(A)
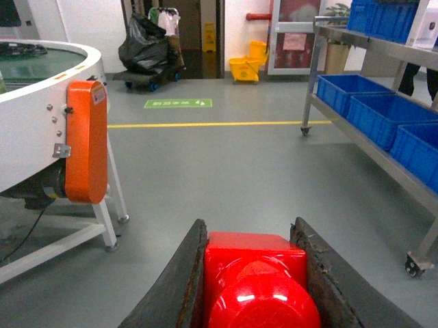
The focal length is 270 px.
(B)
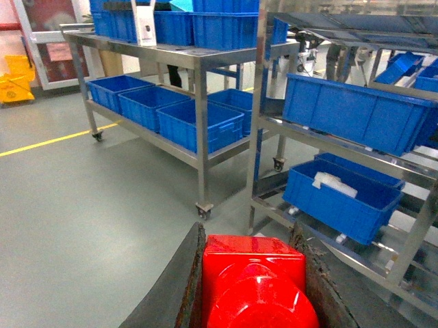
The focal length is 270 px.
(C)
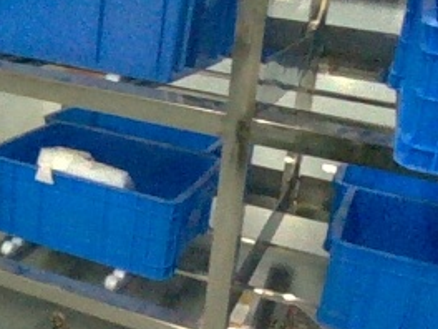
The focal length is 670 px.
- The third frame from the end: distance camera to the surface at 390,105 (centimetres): 183.7
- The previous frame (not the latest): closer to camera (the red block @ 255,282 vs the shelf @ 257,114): red block
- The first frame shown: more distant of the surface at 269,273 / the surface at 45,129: surface at 45,129
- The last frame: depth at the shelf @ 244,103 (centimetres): 93.5
